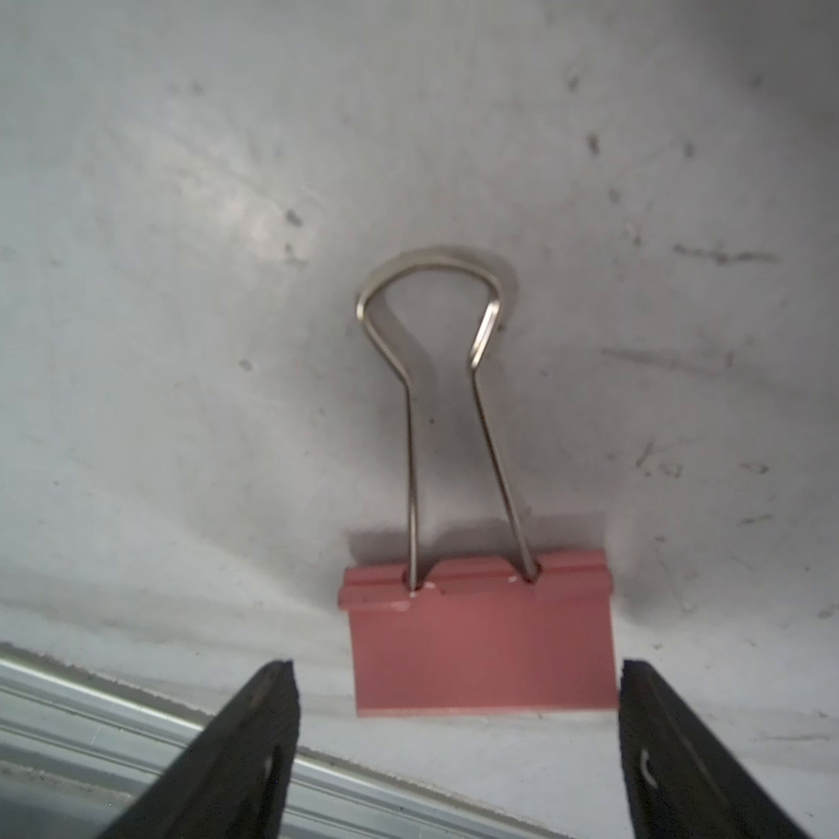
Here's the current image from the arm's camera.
**Q: in the tool frame, how should the end effector translate to align with the salmon-pink binder clip at (x=483, y=638)? Report lengths in meters. Round it. Reply in plain English.**
The lateral and vertical move bringing the gripper in line with the salmon-pink binder clip at (x=483, y=638) is 0.00 m to the right and 0.01 m up.

